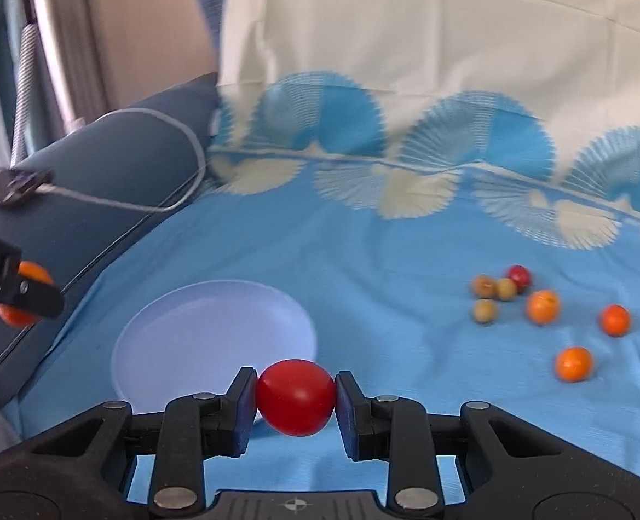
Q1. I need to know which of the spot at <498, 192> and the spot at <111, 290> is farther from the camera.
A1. The spot at <498, 192>.

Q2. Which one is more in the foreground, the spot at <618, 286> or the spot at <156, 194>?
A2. The spot at <618, 286>.

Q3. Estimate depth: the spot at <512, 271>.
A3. About 17.5 inches.

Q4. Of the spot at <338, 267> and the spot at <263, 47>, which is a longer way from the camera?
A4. The spot at <263, 47>.

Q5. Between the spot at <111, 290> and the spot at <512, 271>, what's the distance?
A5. About 19.1 inches.

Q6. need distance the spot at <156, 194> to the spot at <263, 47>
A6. About 12.6 inches.

